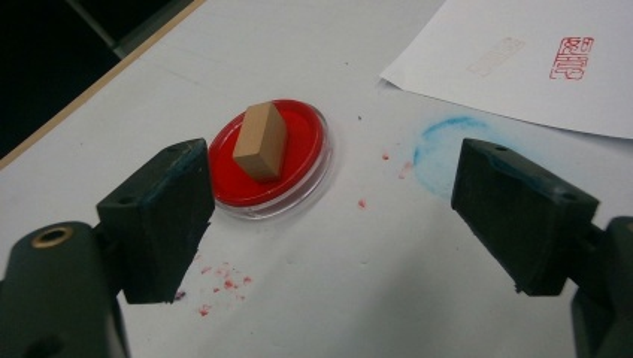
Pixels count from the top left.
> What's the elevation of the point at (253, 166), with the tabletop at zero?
Its height is 0.027 meters.
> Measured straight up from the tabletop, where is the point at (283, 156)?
It's 0.015 meters up.
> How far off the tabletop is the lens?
The camera is at 0.135 meters.
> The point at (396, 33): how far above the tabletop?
Its height is 0.000 meters.
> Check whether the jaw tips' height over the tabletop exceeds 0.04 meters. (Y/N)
Y
